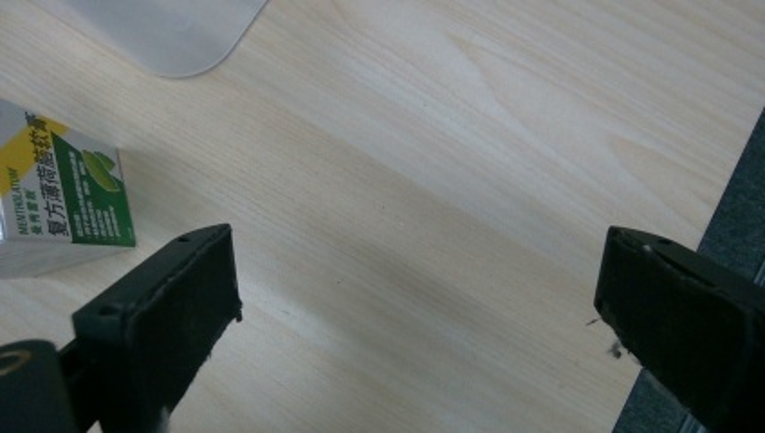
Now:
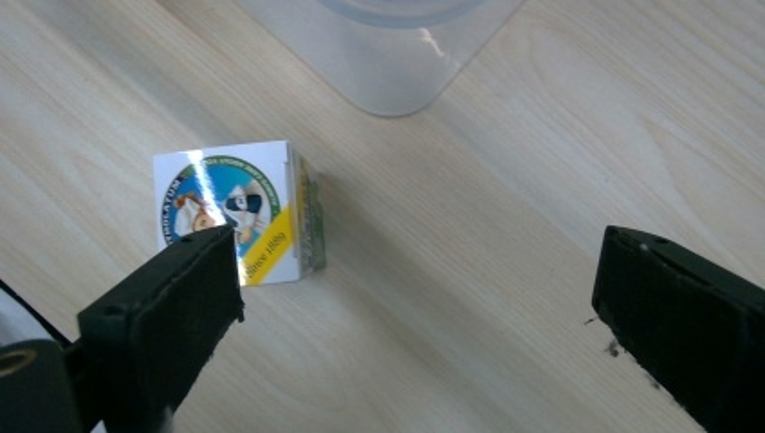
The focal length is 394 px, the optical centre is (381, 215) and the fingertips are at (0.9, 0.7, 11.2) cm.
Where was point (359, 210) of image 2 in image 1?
[166, 179]
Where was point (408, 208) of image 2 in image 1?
[219, 169]
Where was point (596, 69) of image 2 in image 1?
out of view
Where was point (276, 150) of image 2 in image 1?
out of view
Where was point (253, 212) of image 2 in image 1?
out of view
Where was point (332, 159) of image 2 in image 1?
[130, 132]
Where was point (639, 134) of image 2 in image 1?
[451, 53]
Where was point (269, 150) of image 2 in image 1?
out of view
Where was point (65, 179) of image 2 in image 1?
out of view
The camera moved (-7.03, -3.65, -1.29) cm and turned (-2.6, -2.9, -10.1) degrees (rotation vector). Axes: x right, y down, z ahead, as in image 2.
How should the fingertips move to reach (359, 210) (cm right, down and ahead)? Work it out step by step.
In image 1: (166, 179)
Lens distortion: small
Without the rotation = (166, 179) rotated by (2.6, 2.9, 10.1) degrees = (201, 127)
Shift in x = 201 − 359 = -158 px
Pixels from centre = 201 − 381 = -180 px
Depth = (focal length × move right − pixels from centre × move ahead) / shift = (394 × (-7.03) − (-180) × (-1.29)) / (-158) = (-2769.82 − 232.2) / (-158) = -3002.02 / (-158) = 19.0 cm
Right of the camera = (x − centre x) × depth / focal length = (359 − 381) × 19.0 / 394 = -1.1 cm
Down from the camera = (y − centre y) × depth / focal length = (210 − 215) × 19.0 / 394 = -0.2 cm
Offset = (right, down, depth) − fingertips = (-1.1, -0.2, 19.0) − (0.9, 0.7, 11.2) = (-2.0, -0.9, 7.8) cm
Would the fingertips close on that exact spot? no
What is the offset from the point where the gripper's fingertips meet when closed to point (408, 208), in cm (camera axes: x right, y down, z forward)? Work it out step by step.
In image 1: (219, 169)
Lens distortion: small
Without the rotation = (219, 169) rotated by (2.6, 2.9, 10.1) degrees = (253, 126)
Shift in x = 253 − 408 = -155 px
Pixels from centre = 253 − 381 = -128 px
Depth = (focal length × move right − pixels from centre × move ahead) / shift = (394 × (-7.03) − (-128) × (-1.29)) / (-155) = (-2769.82 − 165.12) / (-155) = -2934.94 / (-155) = 18.9 cm
Right of the camera = (x − centre x) × depth / focal length = (408 − 381) × 18.9 / 394 = 1.3 cm
Down from the camera = (y − centre y) × depth / focal length = (208 − 215) × 18.9 / 394 = -0.3 cm
Offset = (right, down, depth) − fingertips = (1.3, -0.3, 18.9) − (0.9, 0.7, 11.2) = (0.4, -1.0, 7.7) cm
Would the fingertips close on that exact spot? no
